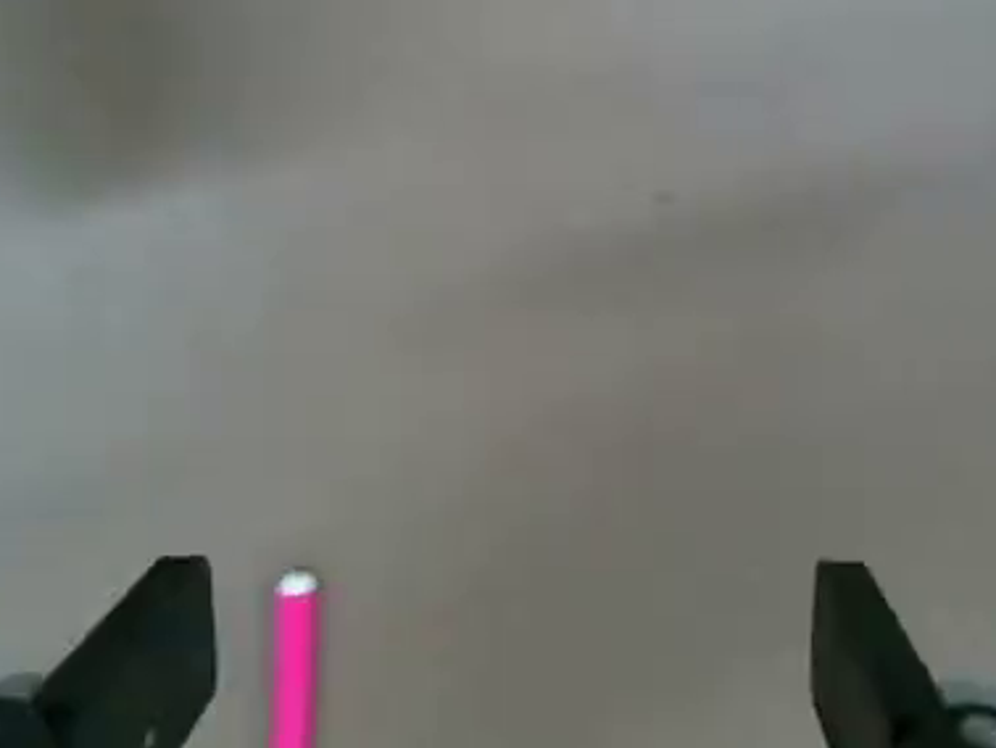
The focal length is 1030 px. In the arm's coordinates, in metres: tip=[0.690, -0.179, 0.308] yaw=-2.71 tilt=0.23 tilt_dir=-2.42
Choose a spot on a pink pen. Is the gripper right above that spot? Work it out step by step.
Pink pen: at (291, 701)
Going straight down, the gripper lands at: (415, 316)
Offset right in the image: about -0.058 m
Offset up in the image: about -0.169 m
Image right, in the arm's axes = (cos(yaw), sin(yaw)) = (cos(-2.71), sin(-2.71)) = (-0.908, -0.418)
Image up, in the arm's axes = (-sin(yaw), cos(yaw)) = (0.418, -0.908)
Move = offset right * image right + offset up * image up = -0.058 * (-0.908, -0.418) + (-0.169) * (0.418, -0.908) = (-0.018, 0.178) m
New position = tip + move = (0.690, -0.179) + (-0.018, 0.178) = (0.672, -0.001) m
Length of the move = sqrt((-0.018)^2 + 0.178^2) = 0.179 m
Lined up (within 0.02 m)? 0.179 >= 0.02, so no
